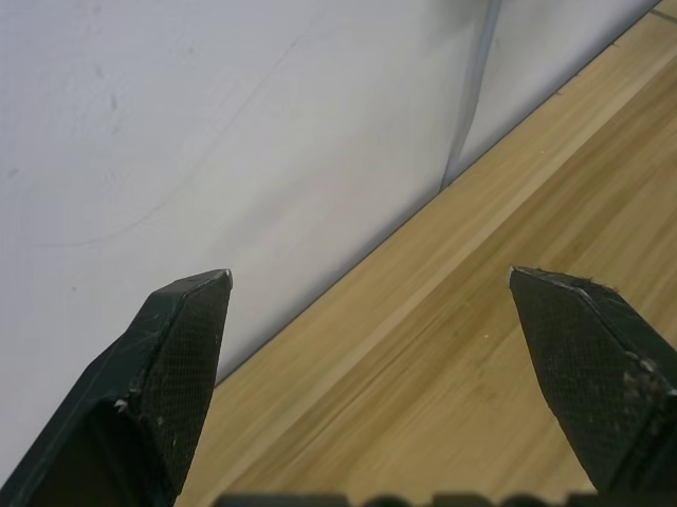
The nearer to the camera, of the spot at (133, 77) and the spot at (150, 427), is the spot at (150, 427).
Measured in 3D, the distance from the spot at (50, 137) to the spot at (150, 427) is 5.9 inches.
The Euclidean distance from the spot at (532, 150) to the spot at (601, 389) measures 13.1 inches.
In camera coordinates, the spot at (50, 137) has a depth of 6.4 inches.
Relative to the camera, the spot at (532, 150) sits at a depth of 14.1 inches.
